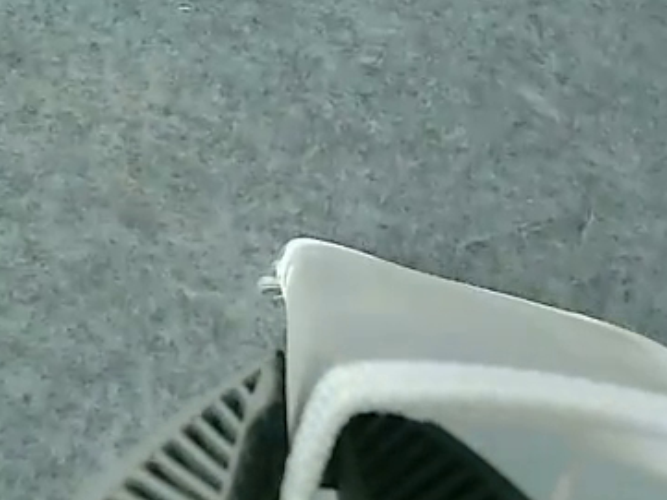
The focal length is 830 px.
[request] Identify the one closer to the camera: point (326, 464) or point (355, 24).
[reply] point (326, 464)
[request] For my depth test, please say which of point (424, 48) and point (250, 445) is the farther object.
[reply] point (424, 48)
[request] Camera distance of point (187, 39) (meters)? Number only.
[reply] 0.366
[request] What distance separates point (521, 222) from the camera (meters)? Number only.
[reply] 0.355
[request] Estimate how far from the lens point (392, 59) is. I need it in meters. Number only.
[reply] 0.382
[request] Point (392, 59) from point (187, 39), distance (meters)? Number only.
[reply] 0.091
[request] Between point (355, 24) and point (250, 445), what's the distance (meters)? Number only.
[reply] 0.307
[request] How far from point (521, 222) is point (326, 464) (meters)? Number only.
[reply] 0.257
